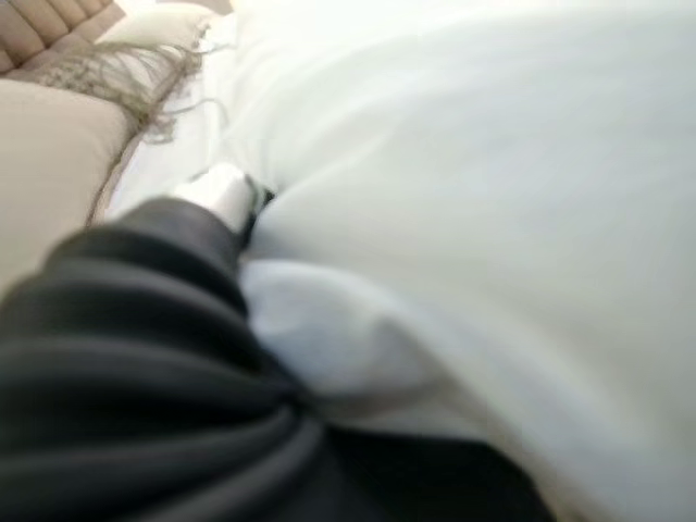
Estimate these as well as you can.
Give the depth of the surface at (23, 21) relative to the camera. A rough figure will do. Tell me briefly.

About 971 mm.

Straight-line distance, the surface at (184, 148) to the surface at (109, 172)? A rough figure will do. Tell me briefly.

Estimated: 173 mm.

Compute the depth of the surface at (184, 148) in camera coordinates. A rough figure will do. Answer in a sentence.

I'd estimate 652 mm.

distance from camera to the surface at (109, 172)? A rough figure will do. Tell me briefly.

Looks like 677 mm.

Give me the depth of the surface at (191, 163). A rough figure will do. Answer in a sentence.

The surface at (191, 163) sits about 600 mm away.

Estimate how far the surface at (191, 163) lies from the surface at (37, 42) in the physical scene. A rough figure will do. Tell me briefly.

Close to 917 mm.

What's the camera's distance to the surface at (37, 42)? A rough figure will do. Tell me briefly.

Looks like 1000 mm.

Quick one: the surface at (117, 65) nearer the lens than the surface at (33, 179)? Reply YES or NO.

NO

